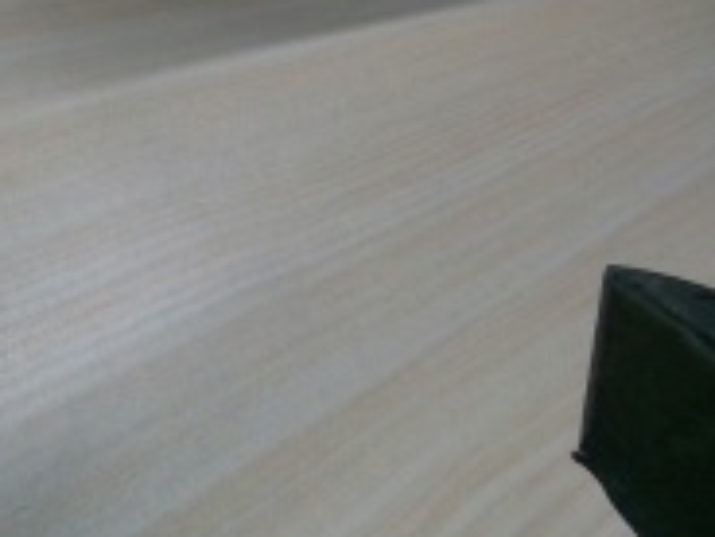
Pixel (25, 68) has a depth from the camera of 17 centimetres.
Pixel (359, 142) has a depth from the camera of 22 centimetres.
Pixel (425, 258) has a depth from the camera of 21 centimetres.
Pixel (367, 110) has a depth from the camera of 23 centimetres.
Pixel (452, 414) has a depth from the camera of 19 centimetres.
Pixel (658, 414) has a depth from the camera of 9 centimetres.
